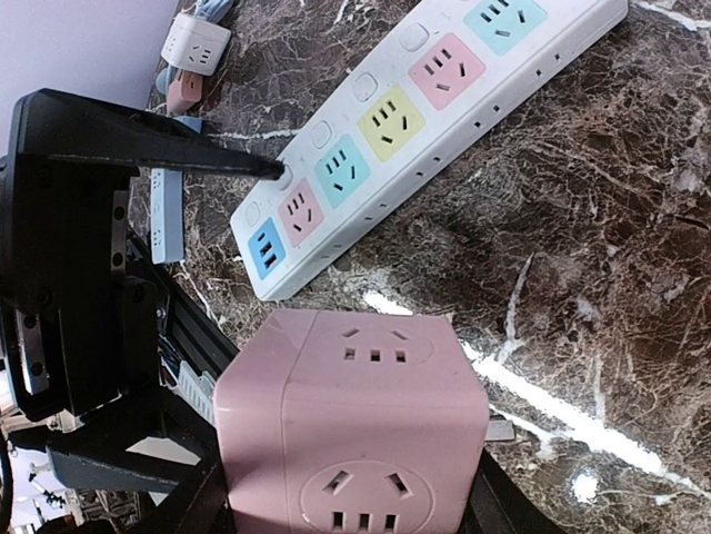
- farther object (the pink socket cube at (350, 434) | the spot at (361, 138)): The spot at (361, 138).
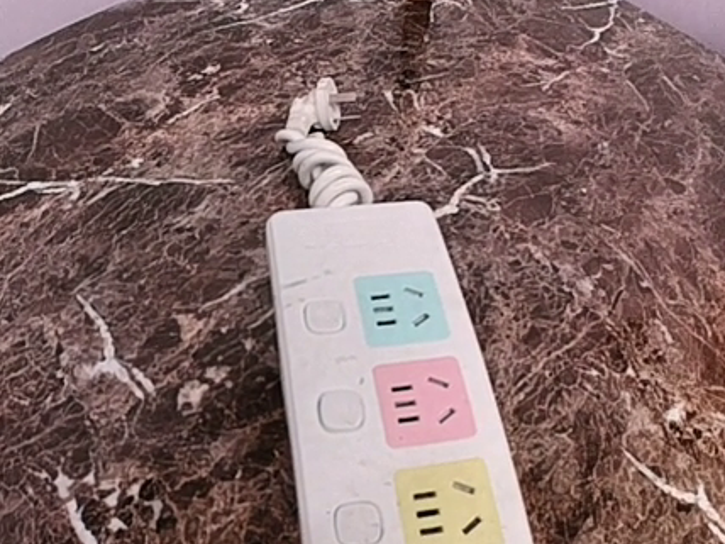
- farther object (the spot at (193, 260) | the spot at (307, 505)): The spot at (193, 260).
